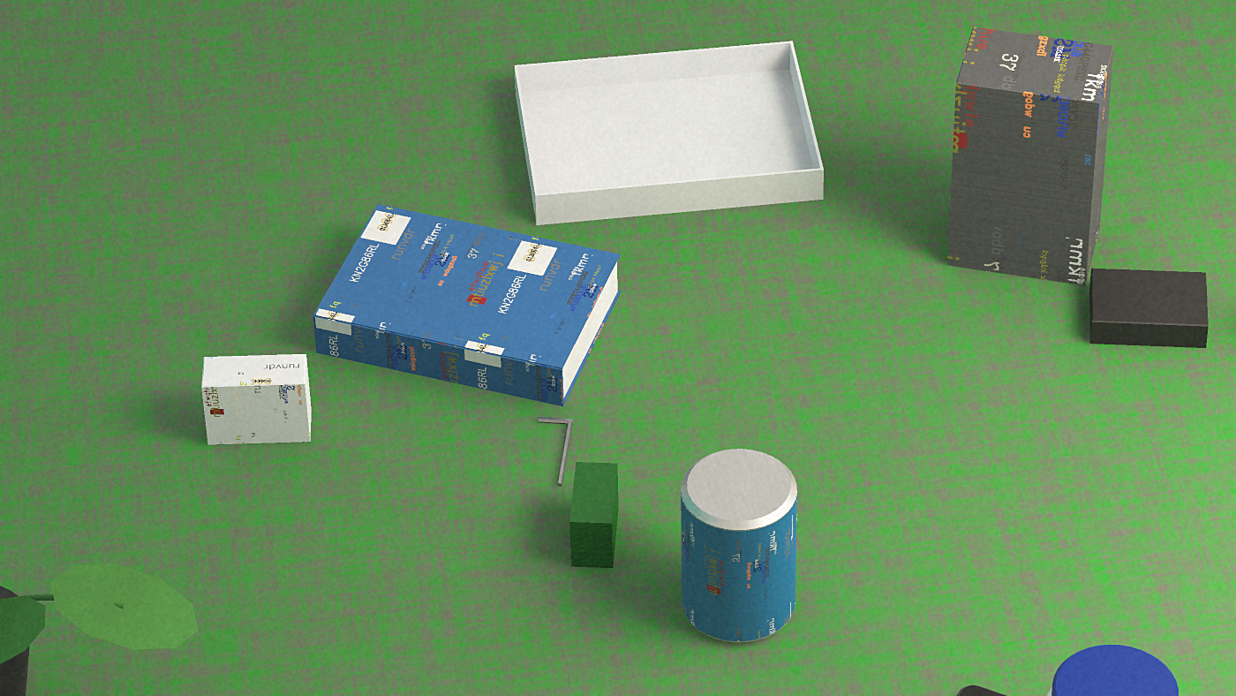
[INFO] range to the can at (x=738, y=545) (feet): 8.7
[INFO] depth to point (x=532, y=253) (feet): 9.7
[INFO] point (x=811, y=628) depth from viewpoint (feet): 8.9
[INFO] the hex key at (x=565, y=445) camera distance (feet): 9.4
